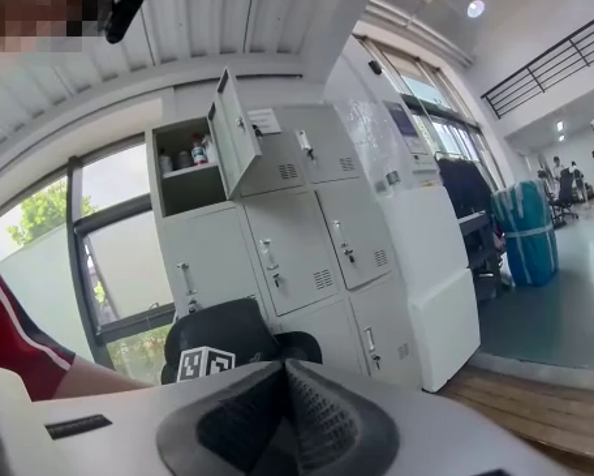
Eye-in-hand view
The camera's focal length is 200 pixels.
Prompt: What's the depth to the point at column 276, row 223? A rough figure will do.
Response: 73 cm.

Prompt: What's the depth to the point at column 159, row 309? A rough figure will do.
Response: 110 cm.

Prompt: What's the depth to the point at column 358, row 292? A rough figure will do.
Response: 77 cm.

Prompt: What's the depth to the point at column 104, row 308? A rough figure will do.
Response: 103 cm.

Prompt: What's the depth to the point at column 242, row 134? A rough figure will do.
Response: 56 cm.

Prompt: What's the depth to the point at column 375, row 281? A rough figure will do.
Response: 80 cm.

